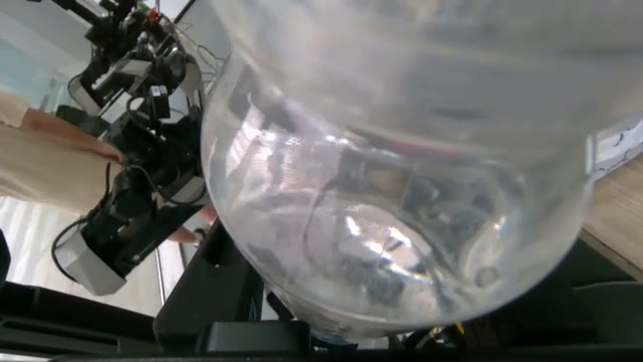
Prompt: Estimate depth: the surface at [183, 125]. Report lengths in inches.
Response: 20.2in

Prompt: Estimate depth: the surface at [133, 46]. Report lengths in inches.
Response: 45.5in

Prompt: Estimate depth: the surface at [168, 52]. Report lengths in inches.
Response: 51.1in

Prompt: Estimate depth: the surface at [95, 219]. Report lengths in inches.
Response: 21.1in

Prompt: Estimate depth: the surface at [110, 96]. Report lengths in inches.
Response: 45.3in

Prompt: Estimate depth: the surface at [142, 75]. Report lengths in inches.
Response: 45.7in

